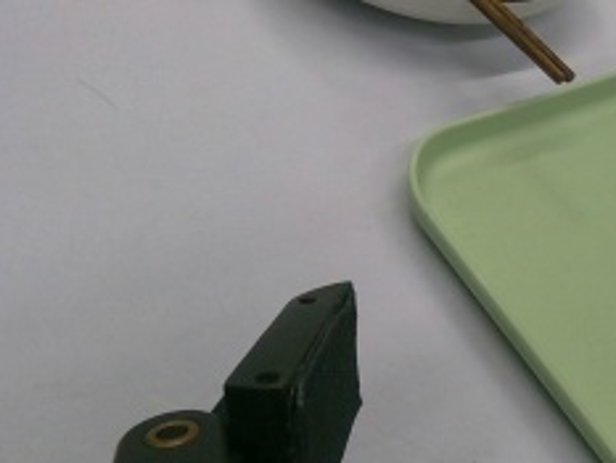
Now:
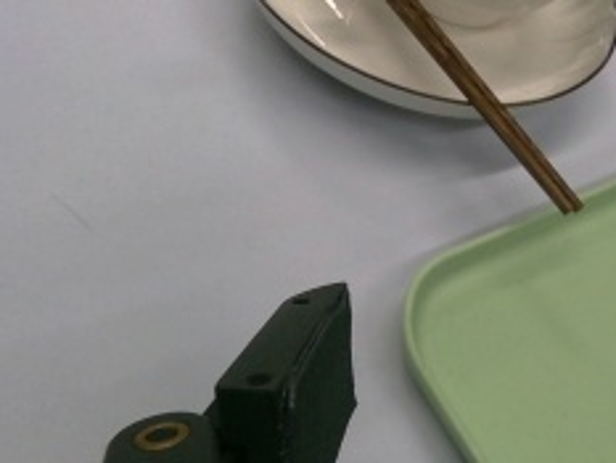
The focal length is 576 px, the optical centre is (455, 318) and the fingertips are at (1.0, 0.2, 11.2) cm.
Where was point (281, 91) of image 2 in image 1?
[288, 6]
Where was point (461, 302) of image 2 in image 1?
[465, 173]
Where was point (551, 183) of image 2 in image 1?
[543, 56]
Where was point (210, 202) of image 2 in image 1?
[222, 90]
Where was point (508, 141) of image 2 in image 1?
[501, 24]
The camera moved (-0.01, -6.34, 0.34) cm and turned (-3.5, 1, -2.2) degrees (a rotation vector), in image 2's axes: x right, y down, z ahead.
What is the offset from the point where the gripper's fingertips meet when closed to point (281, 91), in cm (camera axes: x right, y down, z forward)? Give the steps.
Same point in image 1: (288, 6)
Lens distortion: small
With the camera's turn undone = (288, 6) rotated by (3.5, -1, 2.2) degrees = (284, -50)
Shift in y = -50 - 91 = -141 px
Pixels from centre = -50 - 318 = -368 px
Depth = (focal length × move down - pixels from centre × move ahead) / shift = (576 × (-6.34) - (-368) × 0.34) / (-141) = (-3651.84 - (-125.12)) / (-141) = -3526.72 / (-141) = 25.0 cm
Right of the camera = (x - centre x) × depth / focal length = (281 - 455) × 25.0 / 576 = -7.6 cm
Down from the camera = (y - centre y) × depth / focal length = (91 - 318) × 25.0 / 576 = -9.9 cm
Offset = (right, down, depth) - fingertips = (-7.6, -9.9, 25.0) - (1.0, 0.2, 11.2) = (-8.6, -10.1, 13.8) cm
Between the fingers? no
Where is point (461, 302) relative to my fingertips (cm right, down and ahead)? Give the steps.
Same point in image 1: (465, 173)
Lens distortion: small
With the camera's turn undone = (465, 173) rotated by (3.5, -1, 2.2) degrees = (461, 135)
Shift in y = 135 - 302 = -167 px
Pixels from centre = 135 - 318 = -183 px
Depth = (focal length × move down - pixels from centre × move ahead) / shift = (576 × (-6.34) - (-183) × 0.34) / (-167) = (-3651.84 - (-62.22)) / (-167) = -3589.62 / (-167) = 21.5 cm
Right of the camera = (x - centre x) × depth / focal length = (461 - 455) × 21.5 / 576 = 0.2 cm
Down from the camera = (y - centre y) × depth / focal length = (302 - 318) × 21.5 / 576 = -0.6 cm
Offset = (right, down, depth) - fingertips = (0.2, -0.6, 21.5) - (1.0, 0.2, 11.2) = (-0.8, -0.8, 10.3) cm
Between the fingers? no
